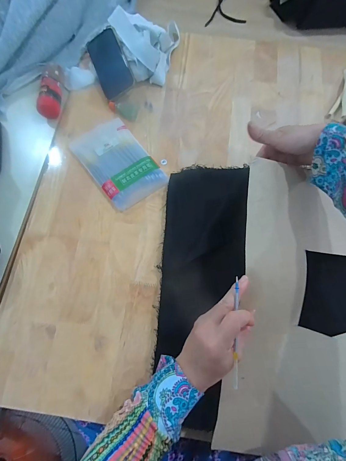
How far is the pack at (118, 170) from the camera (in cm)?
45.0
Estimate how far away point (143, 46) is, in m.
0.466
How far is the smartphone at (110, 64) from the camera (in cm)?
49.6
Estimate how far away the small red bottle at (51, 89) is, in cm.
48.1
